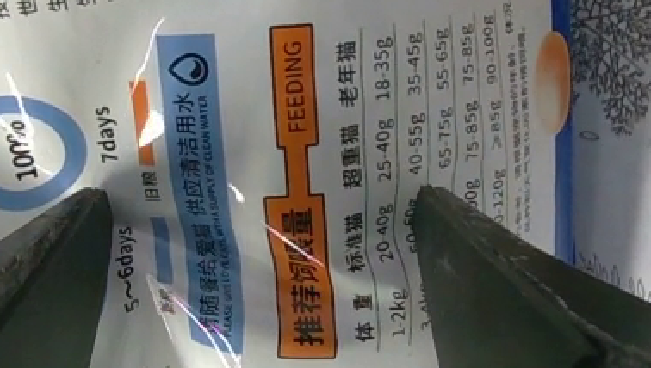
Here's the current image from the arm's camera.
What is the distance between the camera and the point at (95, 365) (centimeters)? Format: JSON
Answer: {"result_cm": 14.9}
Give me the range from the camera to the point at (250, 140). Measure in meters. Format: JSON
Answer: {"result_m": 0.138}
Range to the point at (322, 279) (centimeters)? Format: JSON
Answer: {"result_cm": 14.5}
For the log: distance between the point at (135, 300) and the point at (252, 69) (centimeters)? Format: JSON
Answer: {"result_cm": 5.3}
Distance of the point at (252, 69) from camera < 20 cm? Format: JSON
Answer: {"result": true}
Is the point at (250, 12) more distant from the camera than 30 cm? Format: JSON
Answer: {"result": false}
